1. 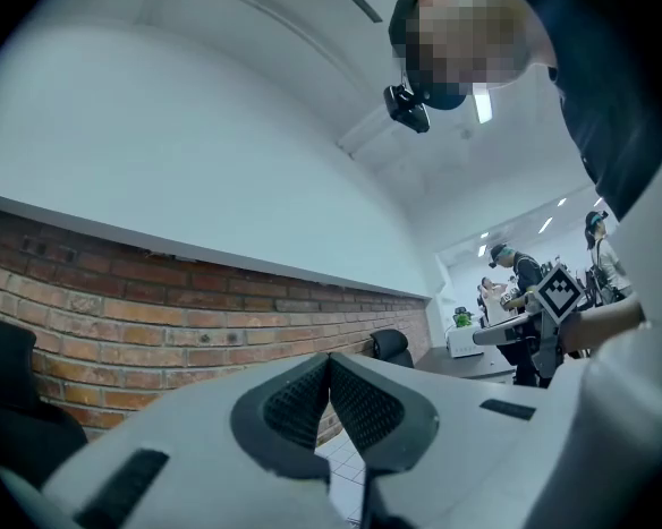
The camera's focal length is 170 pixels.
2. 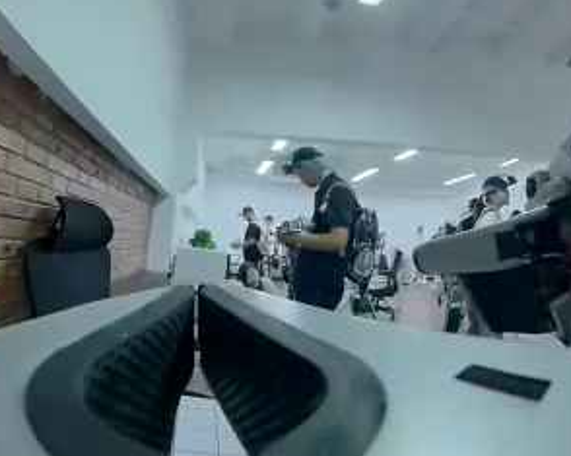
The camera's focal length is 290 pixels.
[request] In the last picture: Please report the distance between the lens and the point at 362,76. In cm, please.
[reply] 305.8 centimeters
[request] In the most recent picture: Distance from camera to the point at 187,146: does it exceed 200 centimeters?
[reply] Yes
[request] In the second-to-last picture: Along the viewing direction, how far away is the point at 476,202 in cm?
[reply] 206.8 centimeters
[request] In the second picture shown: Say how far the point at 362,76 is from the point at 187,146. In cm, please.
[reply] 208.0 centimeters
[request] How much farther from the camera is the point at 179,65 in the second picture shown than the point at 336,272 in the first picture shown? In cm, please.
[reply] 140.4 centimeters
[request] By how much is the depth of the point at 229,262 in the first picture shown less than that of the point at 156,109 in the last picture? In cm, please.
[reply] 109.8 centimeters
